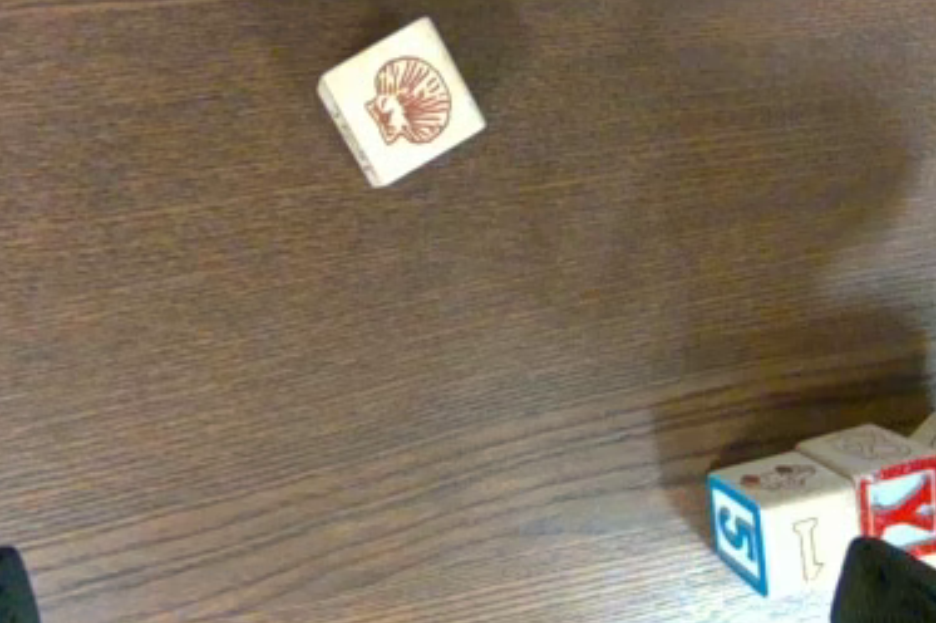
1. Bucketing x into two bins where bin 0 is the right half, which does the pale-lettered block at (781, 508) fall in, column 1 or column 0?
column 0
2. Would tapping the pale-lettered block at (781, 508) from the left move it closer to the middle of the image?
no
